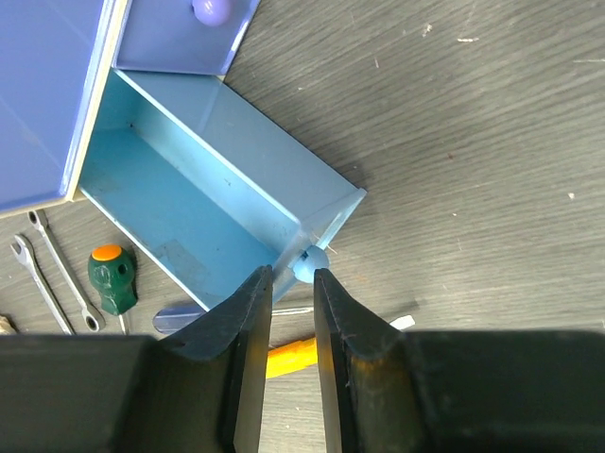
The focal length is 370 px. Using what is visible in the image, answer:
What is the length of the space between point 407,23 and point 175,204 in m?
0.158

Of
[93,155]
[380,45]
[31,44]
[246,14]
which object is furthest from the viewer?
[93,155]

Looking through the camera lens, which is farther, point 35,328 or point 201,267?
point 35,328

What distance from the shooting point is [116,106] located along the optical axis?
0.783ft

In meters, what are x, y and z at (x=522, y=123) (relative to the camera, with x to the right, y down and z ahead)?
(0.097, -0.047, 0.159)

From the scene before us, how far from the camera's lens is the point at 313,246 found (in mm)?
186

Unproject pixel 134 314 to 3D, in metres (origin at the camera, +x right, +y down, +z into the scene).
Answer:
(-0.150, 0.077, 0.340)

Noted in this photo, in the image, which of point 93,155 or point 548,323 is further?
point 93,155

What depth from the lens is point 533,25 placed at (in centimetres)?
14.7

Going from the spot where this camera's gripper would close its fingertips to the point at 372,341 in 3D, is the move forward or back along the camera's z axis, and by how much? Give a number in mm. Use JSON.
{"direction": "back", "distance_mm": 74}

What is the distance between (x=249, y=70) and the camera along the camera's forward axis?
0.697 feet

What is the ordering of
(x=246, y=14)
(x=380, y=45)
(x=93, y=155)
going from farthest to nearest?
(x=93, y=155), (x=246, y=14), (x=380, y=45)

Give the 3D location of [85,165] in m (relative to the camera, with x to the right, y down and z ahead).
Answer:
(-0.121, -0.037, 0.210)

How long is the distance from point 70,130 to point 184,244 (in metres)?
0.077

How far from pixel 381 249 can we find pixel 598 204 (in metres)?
0.098

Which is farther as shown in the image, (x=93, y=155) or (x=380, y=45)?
(x=93, y=155)

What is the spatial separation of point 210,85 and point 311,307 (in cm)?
14.6

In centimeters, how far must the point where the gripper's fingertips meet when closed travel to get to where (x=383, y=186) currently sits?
7.8

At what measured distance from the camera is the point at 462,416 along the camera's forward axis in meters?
0.029

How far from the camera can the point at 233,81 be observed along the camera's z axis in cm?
21.9

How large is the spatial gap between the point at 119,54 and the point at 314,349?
192 mm

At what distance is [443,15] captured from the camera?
0.527ft

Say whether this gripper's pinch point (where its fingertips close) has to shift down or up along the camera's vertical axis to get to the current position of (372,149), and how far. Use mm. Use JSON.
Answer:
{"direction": "up", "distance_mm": 60}

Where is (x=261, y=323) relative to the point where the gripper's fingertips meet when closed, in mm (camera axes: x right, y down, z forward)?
(-9, 10, -39)

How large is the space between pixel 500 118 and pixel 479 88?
1.6cm

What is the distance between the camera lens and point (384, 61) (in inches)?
6.99

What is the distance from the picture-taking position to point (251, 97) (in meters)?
0.217
